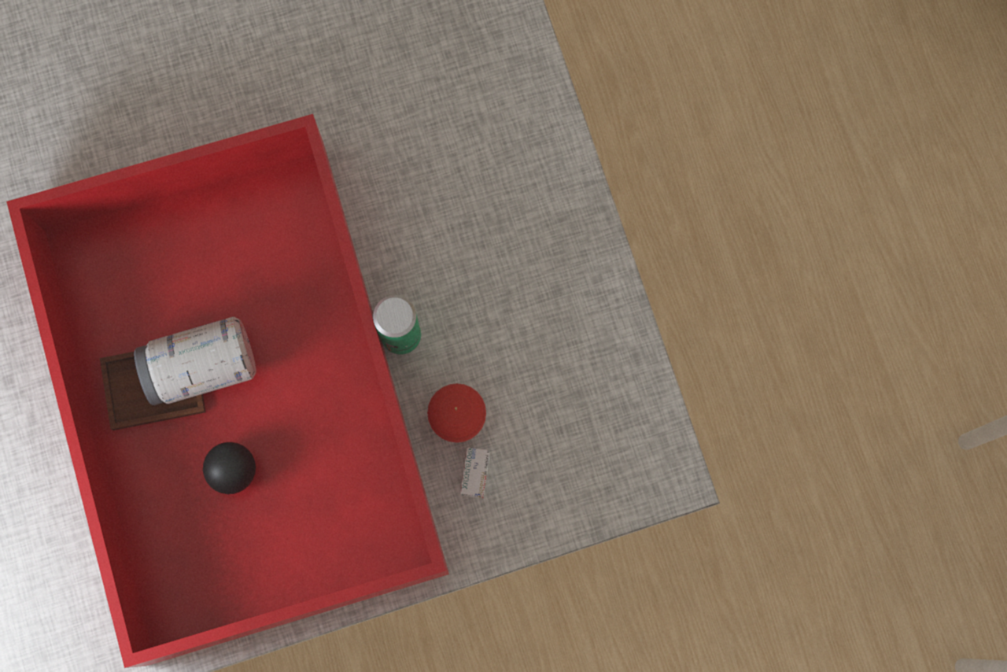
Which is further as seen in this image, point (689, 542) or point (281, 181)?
point (689, 542)

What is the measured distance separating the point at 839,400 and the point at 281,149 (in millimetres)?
1163

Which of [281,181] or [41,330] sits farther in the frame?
[281,181]

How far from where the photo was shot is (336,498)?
6.825ft

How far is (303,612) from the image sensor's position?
1.939 m

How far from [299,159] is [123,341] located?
0.334 metres

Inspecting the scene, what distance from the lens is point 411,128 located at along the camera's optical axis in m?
2.173

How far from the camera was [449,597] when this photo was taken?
2.731m

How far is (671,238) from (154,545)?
1.160 m

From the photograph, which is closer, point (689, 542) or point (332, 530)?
point (332, 530)

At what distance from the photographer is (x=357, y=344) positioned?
2.117 metres

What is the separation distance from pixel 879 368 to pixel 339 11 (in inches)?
46.16

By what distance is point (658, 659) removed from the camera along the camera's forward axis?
8.901 ft

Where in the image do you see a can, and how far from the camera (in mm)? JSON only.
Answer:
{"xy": [397, 324], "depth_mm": 1988}

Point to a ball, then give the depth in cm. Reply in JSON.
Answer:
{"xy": [229, 467], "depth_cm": 202.1}

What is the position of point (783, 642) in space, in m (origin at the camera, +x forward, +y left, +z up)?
(2.718, -0.470, -0.515)

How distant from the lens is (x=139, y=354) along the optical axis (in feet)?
6.684

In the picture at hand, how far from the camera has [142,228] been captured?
84.43 inches

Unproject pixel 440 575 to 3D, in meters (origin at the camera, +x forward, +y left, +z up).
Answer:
(2.023, 0.079, -0.300)
